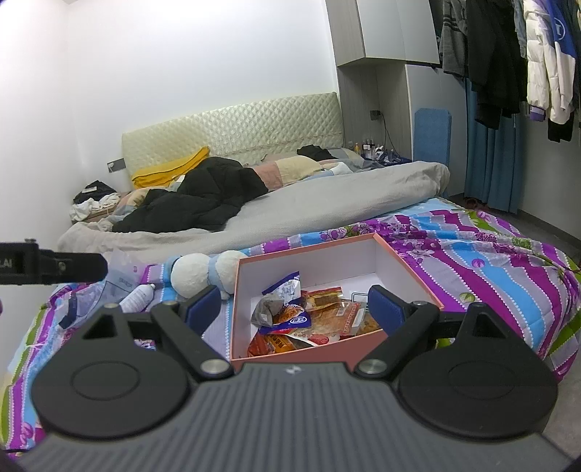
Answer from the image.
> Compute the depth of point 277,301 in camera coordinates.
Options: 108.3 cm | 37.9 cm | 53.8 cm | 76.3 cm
53.8 cm
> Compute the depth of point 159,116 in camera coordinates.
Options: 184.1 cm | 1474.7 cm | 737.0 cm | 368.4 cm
184.1 cm
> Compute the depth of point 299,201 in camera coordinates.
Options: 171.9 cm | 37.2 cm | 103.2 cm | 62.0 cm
103.2 cm
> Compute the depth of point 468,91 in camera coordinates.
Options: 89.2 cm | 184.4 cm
184.4 cm
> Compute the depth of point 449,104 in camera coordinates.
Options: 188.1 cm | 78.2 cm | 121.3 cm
188.1 cm
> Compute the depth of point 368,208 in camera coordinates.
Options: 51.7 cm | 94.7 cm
94.7 cm
